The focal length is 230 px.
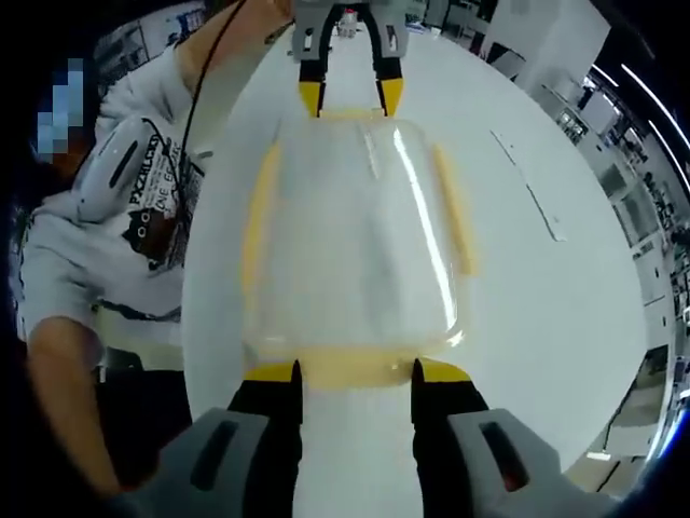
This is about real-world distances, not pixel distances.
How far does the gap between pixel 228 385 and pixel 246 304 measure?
9.0 centimetres

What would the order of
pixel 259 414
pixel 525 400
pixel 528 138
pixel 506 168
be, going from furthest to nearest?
pixel 528 138
pixel 506 168
pixel 525 400
pixel 259 414

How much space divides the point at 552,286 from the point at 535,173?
269 millimetres

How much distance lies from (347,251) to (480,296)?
0.542 feet

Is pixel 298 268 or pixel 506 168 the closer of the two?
pixel 298 268

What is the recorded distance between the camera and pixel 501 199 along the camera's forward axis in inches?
12.06

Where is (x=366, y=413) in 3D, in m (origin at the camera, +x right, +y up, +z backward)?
(0.009, -0.146, -0.186)

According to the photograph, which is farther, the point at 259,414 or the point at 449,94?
the point at 449,94

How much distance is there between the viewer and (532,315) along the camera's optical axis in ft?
0.77

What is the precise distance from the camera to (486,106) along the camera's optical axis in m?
0.46

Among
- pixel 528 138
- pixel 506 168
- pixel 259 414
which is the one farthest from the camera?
pixel 528 138

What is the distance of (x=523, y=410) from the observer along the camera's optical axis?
186 millimetres

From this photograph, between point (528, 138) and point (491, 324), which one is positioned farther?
point (528, 138)

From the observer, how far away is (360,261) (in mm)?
211

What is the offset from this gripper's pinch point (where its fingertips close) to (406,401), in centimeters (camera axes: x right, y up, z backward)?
(3.9, -8.3, -6.5)

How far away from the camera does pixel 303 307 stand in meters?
0.19

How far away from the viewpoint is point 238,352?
0.648 ft

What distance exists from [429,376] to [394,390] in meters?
0.13

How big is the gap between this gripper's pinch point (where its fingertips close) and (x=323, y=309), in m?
0.08

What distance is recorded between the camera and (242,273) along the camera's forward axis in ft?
0.75

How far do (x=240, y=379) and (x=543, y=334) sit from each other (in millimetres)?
380

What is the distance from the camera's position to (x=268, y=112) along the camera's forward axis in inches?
13.62

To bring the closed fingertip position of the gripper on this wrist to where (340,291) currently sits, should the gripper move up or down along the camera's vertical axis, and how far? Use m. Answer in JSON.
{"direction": "up", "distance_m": 0.030}

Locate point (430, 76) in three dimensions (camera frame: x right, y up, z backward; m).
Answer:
(0.226, 0.565, -0.493)

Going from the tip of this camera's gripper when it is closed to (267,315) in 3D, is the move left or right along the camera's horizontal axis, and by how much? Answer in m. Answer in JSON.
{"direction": "left", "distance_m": 0.091}

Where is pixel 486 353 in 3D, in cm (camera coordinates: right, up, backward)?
(14.9, -10.4, -21.6)

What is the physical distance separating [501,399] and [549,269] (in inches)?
8.45
